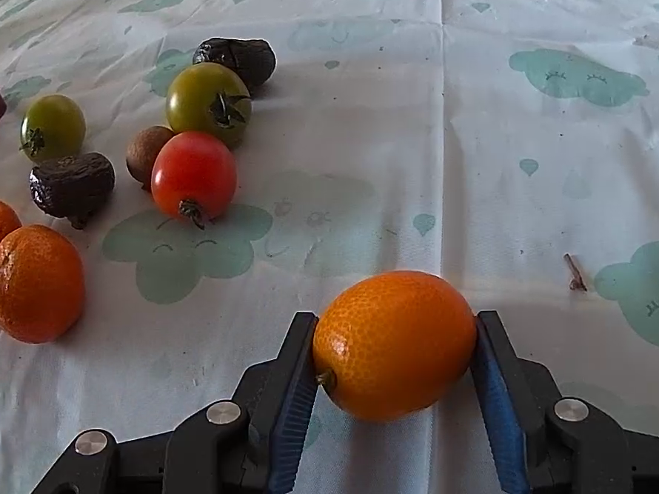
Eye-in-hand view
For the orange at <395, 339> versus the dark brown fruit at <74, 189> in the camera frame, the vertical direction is down.
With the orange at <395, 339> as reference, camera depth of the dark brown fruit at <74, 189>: farther.
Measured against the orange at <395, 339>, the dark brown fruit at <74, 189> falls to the left in the image.
